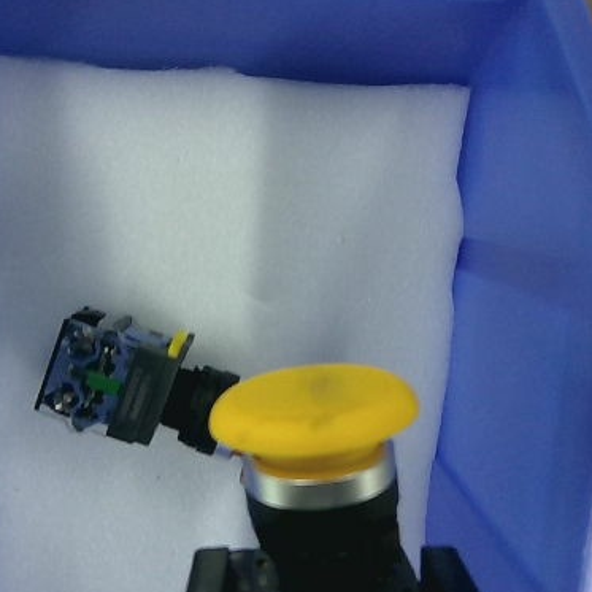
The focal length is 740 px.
Compute the depth of the yellow button at (318, 422) in camera coordinates.
A) 10 inches B) 2 inches C) 3 inches D) 6 inches
D) 6 inches
